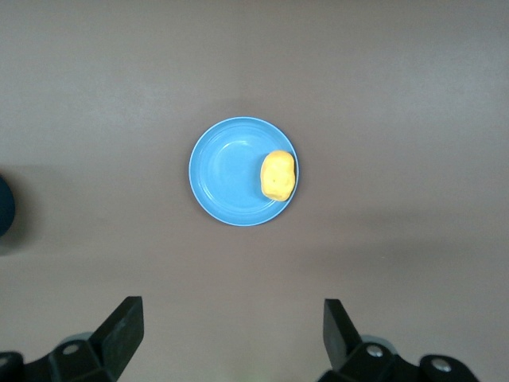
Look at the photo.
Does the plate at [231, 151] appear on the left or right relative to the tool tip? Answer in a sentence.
To grasp the plate at [231, 151], the jaws have to slide left.
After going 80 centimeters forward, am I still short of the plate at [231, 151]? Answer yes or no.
No.
